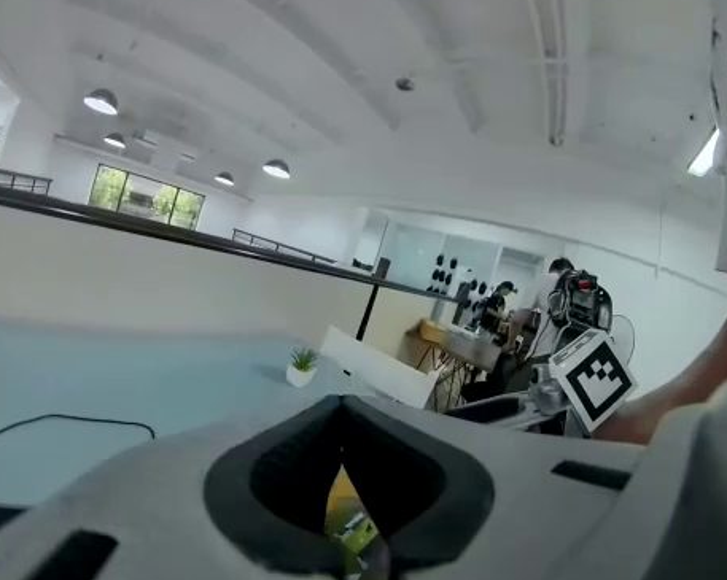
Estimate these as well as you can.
The segment joining the surface at x=250, y=193 and the surface at x=436, y=307 has a length of 20 feet.
Straight-line distance, the surface at x=323, y=386 to the surface at x=479, y=269: 16 feet.
From the viewpoint of this photo, the surface at x=479, y=269 is 16 feet away.
The surface at x=258, y=280 has a depth from the camera of 2 feet.
Comparing the surface at x=250, y=193 with the surface at x=323, y=386, the object at greater depth is the surface at x=250, y=193.
The depth of the surface at x=514, y=170 is 9 feet.
In terms of distance to the camera, between the surface at x=171, y=146 and the surface at x=436, y=307 the larger belongs to the surface at x=171, y=146.
